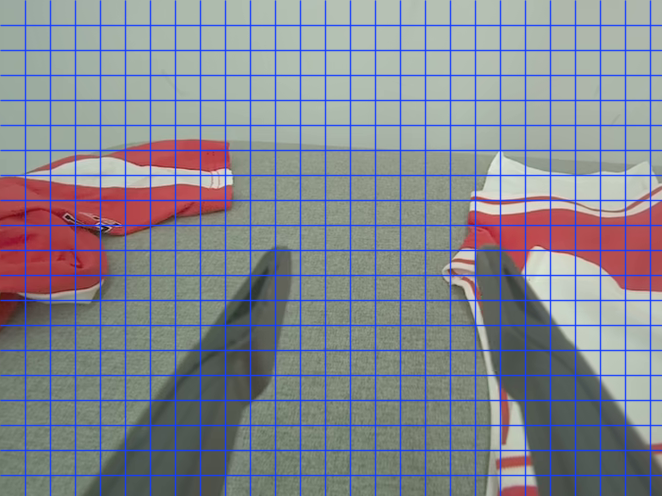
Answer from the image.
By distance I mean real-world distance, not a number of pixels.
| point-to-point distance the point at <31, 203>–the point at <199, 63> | 36.3 cm |
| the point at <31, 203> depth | 30.1 cm |
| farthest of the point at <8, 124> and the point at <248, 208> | The point at <8, 124> |
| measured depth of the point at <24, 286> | 23.1 cm |
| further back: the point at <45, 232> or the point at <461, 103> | The point at <461, 103> |
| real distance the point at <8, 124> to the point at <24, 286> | 58.8 cm |
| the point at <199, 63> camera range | 59.7 cm |
